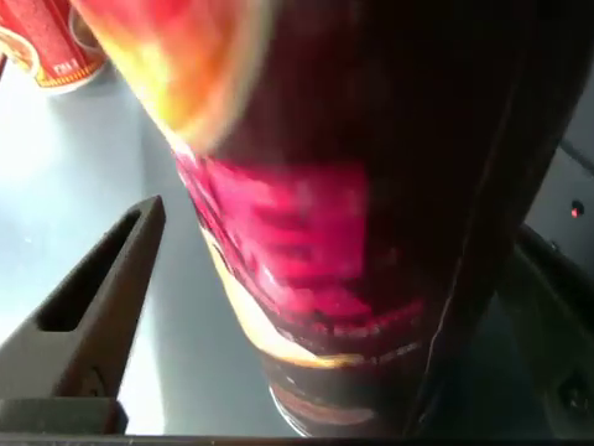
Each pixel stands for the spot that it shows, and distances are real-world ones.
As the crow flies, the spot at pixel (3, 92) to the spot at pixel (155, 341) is 29 cm.
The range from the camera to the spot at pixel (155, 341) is 19 cm.
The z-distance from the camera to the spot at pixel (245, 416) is 16 cm.
